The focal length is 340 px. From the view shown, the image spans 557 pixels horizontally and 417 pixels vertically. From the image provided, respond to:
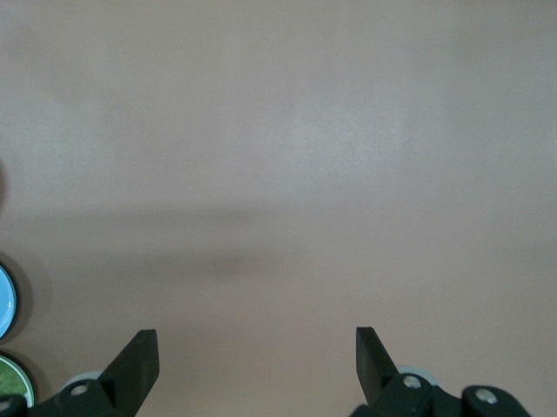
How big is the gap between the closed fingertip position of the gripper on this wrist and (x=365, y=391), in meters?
0.06

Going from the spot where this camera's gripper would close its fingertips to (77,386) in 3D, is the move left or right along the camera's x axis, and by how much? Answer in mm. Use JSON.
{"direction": "left", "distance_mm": 53}

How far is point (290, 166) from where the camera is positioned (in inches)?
23.86

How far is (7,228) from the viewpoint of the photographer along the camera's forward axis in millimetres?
614

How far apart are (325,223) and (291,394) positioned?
0.34m

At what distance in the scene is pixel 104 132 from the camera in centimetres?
59.7

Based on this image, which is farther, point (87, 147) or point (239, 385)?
point (239, 385)

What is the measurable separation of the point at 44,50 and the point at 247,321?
1.977 ft

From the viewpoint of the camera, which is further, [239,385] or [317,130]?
[239,385]

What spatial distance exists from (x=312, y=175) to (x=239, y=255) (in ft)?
0.65

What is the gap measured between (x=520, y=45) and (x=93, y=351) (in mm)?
962

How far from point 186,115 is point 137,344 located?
0.52 m

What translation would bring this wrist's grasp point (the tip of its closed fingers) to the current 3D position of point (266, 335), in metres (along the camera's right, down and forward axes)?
(-0.016, 0.181, 0.477)

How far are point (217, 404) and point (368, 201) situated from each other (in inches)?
19.33

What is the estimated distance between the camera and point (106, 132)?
0.60 metres

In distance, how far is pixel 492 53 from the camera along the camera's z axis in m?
0.59

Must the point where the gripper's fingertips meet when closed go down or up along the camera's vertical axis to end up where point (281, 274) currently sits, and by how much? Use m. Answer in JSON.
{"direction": "down", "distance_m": 0.062}

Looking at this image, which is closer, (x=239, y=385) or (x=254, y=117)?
(x=254, y=117)

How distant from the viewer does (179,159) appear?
1.980 feet

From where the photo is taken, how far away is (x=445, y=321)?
64.0 cm

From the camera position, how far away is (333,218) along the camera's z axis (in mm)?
617

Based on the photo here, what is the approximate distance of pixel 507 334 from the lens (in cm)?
64.4

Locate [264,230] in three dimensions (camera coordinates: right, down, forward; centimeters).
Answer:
(-3.0, 3.8, 61.8)

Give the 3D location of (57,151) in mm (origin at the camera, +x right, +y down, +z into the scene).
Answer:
(-400, -105, 600)

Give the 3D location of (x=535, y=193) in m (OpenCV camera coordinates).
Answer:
(0.470, -0.031, 0.614)
